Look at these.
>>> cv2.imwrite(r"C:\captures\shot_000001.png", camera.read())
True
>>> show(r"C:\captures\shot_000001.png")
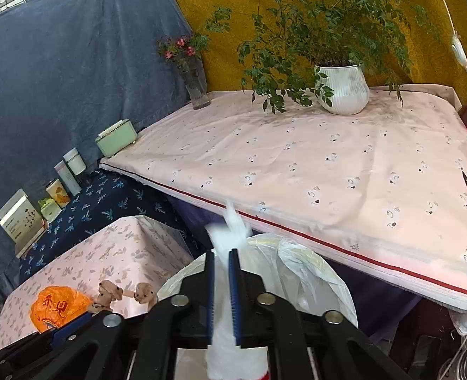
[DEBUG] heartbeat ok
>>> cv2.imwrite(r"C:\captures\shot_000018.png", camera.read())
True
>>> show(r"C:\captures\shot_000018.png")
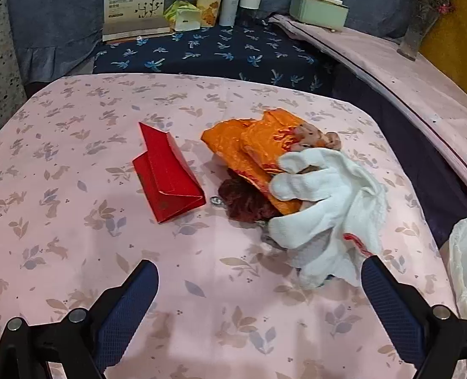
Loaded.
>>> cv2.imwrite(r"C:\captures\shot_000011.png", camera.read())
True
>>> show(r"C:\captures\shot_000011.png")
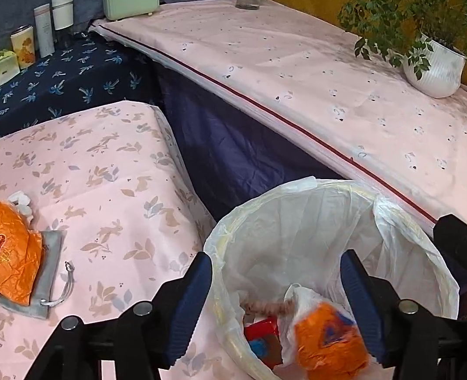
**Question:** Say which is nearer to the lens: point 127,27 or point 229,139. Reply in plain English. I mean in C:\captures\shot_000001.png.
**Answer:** Point 229,139 is closer to the camera.

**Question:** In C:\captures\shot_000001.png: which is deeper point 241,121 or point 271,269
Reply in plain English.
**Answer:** Looks like point 241,121.

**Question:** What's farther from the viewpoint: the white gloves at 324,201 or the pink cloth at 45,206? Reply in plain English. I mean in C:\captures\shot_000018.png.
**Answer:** It's the pink cloth.

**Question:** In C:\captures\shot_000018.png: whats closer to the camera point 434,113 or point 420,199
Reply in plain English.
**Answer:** Looks like point 434,113.

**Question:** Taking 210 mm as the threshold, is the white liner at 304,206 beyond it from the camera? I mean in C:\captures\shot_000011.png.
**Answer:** yep

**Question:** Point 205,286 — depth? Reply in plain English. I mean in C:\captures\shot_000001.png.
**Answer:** 91 mm, roughly.

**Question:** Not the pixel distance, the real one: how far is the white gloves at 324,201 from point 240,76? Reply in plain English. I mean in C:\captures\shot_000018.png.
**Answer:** Around 563 mm, point to point.

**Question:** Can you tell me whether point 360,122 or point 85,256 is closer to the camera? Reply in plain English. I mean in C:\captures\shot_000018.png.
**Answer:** Point 85,256 is in front.

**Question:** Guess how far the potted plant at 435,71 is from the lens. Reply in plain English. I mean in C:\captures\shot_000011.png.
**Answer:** Roughly 440 mm from the viewpoint.

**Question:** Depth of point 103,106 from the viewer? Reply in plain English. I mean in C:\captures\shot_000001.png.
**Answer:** Roughly 920 mm from the viewpoint.

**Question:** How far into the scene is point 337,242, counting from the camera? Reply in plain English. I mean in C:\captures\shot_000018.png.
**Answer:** The camera is 171 mm from point 337,242.

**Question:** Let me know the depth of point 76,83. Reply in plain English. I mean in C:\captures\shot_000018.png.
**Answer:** Looks like 414 mm.

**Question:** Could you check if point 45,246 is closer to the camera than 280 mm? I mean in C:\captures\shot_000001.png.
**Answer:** nope

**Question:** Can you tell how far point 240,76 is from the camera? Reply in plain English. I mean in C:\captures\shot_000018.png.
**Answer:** About 654 mm.

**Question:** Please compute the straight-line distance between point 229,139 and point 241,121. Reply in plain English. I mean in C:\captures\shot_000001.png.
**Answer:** Roughly 121 mm in a straight line.

